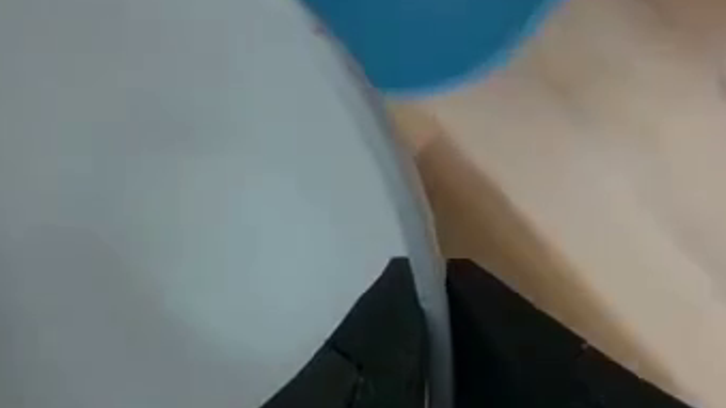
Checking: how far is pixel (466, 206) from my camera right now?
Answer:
About 31.0 cm.
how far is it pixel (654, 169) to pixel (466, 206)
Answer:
About 8.5 cm.
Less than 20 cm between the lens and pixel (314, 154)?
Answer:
Yes.
